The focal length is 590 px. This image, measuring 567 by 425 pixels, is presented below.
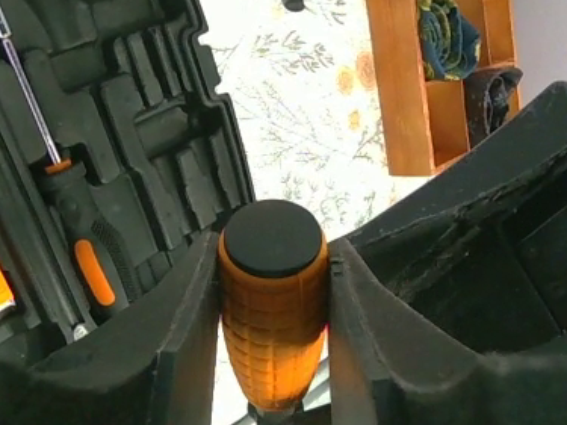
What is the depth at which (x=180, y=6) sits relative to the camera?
13.98 inches

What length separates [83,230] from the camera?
0.310 m

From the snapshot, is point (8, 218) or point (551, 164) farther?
point (8, 218)

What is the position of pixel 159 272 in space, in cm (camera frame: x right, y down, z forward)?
(-7.5, 3.6, 36.2)

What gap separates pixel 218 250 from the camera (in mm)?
129

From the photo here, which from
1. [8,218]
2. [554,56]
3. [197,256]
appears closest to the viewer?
[197,256]

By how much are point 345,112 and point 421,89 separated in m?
0.077

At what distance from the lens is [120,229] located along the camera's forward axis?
0.333m

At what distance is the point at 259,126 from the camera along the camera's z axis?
0.450m

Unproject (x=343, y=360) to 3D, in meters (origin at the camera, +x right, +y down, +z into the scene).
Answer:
(0.009, 0.023, 0.092)

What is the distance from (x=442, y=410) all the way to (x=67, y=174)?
0.928 feet

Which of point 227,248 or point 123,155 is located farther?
point 123,155

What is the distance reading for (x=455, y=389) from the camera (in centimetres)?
4.4

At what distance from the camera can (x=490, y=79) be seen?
0.613m

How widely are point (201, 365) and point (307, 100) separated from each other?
41.7 centimetres

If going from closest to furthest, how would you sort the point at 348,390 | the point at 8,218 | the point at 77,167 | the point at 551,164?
1. the point at 348,390
2. the point at 551,164
3. the point at 8,218
4. the point at 77,167

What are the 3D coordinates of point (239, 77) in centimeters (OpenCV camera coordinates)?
(-3.3, -10.0, 43.2)

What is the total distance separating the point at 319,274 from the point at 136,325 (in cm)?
4.8

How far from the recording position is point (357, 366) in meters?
0.075

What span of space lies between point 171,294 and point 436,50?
50.5 cm

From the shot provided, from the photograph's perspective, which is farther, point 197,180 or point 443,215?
point 197,180

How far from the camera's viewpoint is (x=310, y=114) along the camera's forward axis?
497 mm

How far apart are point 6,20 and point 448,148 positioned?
0.455 meters
